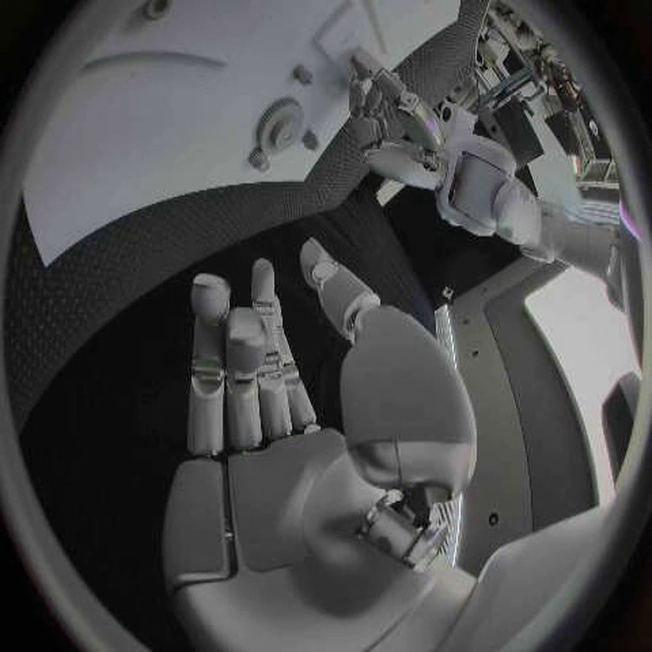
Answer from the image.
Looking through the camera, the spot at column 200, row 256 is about 24.5 centimeters away.
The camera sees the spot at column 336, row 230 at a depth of 169.4 centimeters.
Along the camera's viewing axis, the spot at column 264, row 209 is 31.2 centimeters out.
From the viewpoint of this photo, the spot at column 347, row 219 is 179.4 centimeters away.
